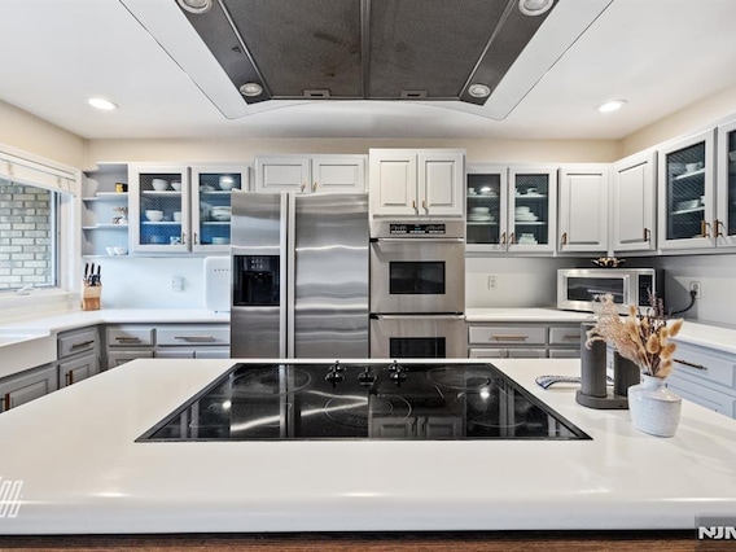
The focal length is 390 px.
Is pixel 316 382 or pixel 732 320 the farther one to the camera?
pixel 732 320

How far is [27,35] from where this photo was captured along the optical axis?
1905mm

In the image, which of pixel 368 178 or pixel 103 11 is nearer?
pixel 103 11

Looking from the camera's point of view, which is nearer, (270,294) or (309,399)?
(309,399)

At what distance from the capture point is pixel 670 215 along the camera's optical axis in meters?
2.63

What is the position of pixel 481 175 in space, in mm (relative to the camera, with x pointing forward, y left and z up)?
(3226, -939, 833)

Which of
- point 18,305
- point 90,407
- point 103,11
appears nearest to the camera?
point 90,407

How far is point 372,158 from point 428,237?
758 millimetres

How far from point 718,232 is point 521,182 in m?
1.33

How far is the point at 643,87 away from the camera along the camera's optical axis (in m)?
2.47

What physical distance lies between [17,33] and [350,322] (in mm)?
2369

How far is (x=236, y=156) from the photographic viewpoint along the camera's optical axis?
136 inches

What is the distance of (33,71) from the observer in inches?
88.7

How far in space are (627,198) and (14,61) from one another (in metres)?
4.08

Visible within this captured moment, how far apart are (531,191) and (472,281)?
910mm

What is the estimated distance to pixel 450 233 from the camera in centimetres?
285

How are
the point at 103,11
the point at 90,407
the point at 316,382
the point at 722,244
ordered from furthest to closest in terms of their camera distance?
the point at 722,244
the point at 103,11
the point at 316,382
the point at 90,407

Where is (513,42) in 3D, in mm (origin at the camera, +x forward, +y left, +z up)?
(831, -311, 499)

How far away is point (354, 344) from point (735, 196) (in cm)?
239

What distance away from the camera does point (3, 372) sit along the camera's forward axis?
1962 mm

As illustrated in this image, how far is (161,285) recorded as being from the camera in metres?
3.48

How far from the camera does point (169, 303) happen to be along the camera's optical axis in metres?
3.48

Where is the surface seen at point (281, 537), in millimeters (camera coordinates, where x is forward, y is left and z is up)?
(637, 143, -431)
